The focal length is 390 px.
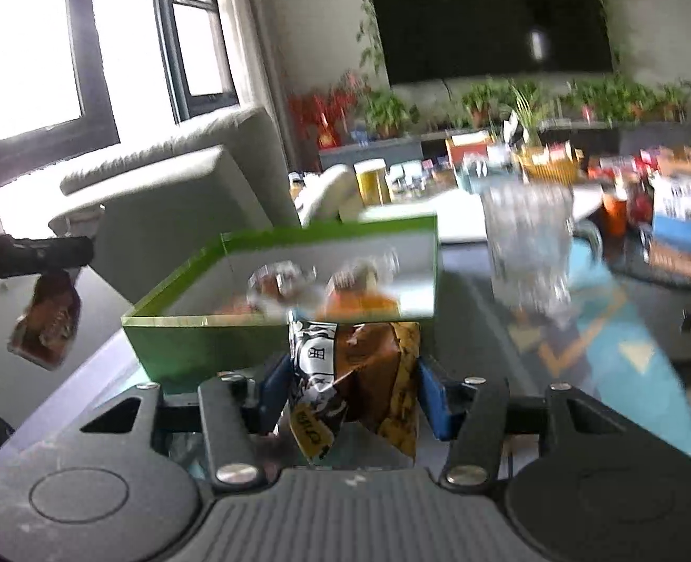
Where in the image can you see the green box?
(221,349)

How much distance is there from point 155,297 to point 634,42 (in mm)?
3103

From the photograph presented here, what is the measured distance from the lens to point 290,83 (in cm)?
252.4

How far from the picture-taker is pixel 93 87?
48.36 inches

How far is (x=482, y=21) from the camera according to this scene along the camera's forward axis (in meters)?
2.02

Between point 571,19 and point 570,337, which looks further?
point 571,19

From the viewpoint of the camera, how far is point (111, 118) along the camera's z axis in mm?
1337

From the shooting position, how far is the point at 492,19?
1.99 meters

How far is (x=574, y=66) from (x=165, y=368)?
2.82 metres

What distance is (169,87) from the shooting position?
5.805 ft

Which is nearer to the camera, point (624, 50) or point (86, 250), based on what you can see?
point (86, 250)

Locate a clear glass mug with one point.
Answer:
[528, 254]

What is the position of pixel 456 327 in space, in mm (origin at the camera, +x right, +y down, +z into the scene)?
(98, 41, 335)

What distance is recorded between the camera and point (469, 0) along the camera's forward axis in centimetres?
196.5

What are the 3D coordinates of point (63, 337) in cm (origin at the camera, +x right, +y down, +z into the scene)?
(-18.3, 3.8, 20.4)

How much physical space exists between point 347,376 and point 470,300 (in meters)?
0.28

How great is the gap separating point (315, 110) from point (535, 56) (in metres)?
1.55

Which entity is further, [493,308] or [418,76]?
[418,76]

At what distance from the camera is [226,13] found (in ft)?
6.53
